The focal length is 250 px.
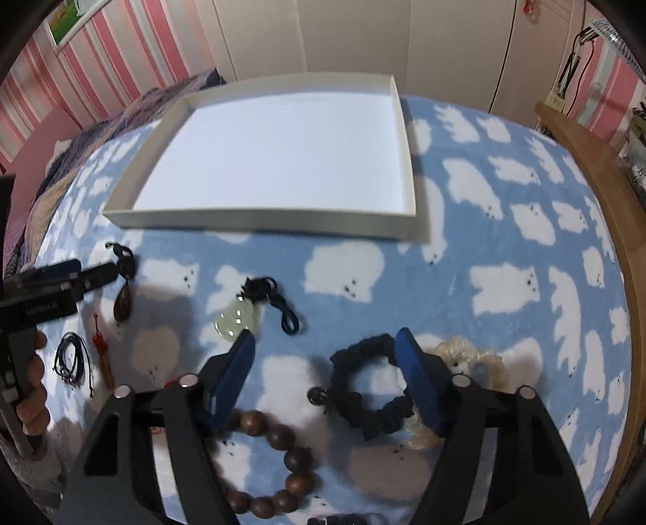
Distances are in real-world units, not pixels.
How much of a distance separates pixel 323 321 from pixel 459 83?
3.635 ft

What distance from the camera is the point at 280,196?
0.720 feet

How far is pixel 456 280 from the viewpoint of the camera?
0.173m

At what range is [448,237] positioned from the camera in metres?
0.188

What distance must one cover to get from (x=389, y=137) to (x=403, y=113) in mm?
64

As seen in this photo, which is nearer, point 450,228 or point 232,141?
point 450,228

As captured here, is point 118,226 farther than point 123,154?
No

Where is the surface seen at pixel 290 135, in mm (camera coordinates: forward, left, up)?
(256, 38, 149)

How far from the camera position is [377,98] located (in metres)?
0.278

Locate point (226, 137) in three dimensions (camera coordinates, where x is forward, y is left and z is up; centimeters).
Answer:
(26.9, 12.3, 16.3)

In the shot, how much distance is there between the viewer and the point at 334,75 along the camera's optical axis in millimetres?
261

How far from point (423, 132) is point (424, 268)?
6.83 inches

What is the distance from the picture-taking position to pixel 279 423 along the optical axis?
0.470ft

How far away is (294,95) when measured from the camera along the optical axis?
29.4cm

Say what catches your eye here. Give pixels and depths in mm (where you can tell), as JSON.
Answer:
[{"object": "brown wooden bead bracelet", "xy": [283, 465]}, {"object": "black fabric scrunchie", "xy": [361, 411], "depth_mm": 132}, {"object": "pale beige frilly scrunchie", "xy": [468, 355], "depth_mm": 132}]

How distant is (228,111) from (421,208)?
0.996 ft

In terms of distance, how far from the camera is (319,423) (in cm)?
14.2

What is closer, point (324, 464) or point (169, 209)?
point (324, 464)
